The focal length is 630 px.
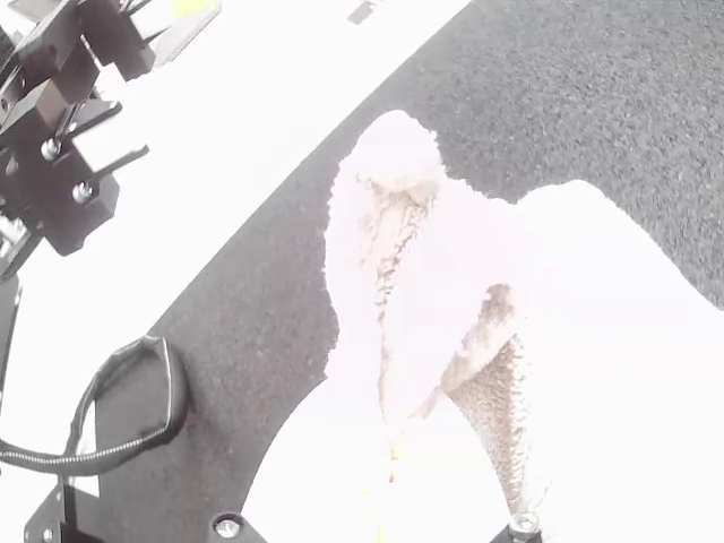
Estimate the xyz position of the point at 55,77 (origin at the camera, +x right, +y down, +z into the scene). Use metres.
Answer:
(-0.133, -0.087, 0.219)

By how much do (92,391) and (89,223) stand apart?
1.157 ft

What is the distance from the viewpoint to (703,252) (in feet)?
0.693

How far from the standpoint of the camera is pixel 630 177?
0.253 meters

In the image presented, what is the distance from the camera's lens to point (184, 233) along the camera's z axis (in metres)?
0.550

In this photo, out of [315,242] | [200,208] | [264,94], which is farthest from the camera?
[264,94]

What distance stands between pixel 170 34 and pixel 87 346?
887mm

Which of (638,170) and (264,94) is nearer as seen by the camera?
(638,170)

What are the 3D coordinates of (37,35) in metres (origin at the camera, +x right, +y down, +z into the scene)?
(-0.138, -0.103, 0.203)

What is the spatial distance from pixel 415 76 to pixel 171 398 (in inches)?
10.63

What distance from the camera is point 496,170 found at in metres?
0.314

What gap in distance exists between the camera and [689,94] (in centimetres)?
24.8

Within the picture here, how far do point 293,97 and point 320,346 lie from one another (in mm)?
295

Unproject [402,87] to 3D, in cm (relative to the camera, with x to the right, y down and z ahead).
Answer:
(2.2, -13.6, 41.6)

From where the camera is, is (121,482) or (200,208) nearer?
(121,482)

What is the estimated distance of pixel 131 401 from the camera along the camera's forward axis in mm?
455

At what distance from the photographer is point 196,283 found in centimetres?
47.5

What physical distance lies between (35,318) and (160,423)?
0.594 m

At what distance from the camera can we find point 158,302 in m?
0.515

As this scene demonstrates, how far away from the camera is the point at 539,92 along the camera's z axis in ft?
1.052

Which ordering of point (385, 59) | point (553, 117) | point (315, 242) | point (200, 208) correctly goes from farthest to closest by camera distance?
point (200, 208)
point (385, 59)
point (315, 242)
point (553, 117)

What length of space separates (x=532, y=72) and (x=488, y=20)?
0.275ft
